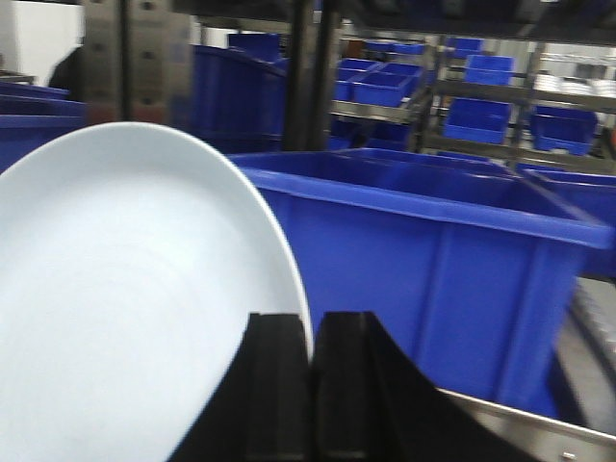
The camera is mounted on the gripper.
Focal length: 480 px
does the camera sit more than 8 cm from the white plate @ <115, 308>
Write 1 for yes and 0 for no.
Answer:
1
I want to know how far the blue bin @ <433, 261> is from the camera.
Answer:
Looks like 37 cm.
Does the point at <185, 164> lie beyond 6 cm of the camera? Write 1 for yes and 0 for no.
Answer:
1
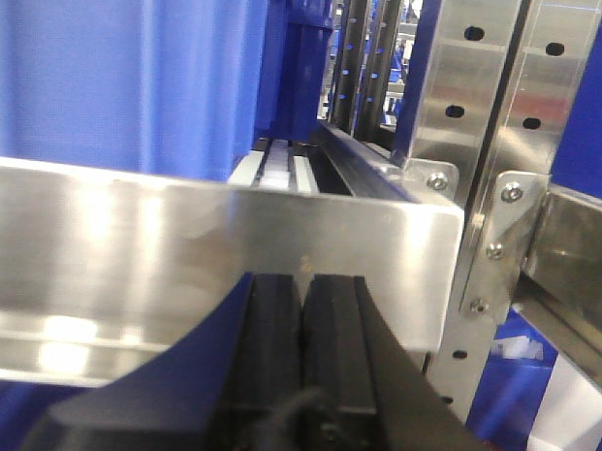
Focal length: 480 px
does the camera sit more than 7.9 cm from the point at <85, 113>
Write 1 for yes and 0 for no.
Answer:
1
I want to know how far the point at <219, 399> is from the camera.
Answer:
Looks like 6 cm.
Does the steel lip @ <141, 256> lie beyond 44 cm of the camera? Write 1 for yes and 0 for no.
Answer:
0
